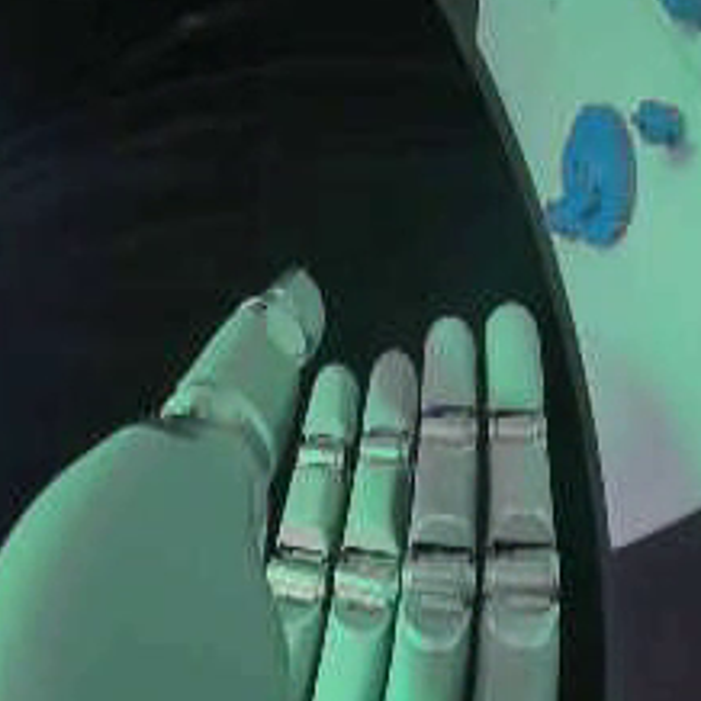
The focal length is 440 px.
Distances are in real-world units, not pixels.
line length pixel column 33, row 143 to pixel column 268, row 110: 785 millimetres
line length pixel column 200, row 110 to pixel column 239, row 75: 115 millimetres
line length pixel column 17, row 233 to pixel column 265, row 143: 662 millimetres
which farther pixel column 17, row 233 or pixel column 377, row 165: pixel column 17, row 233
estimated depth of pixel column 268, row 110: 858 millimetres
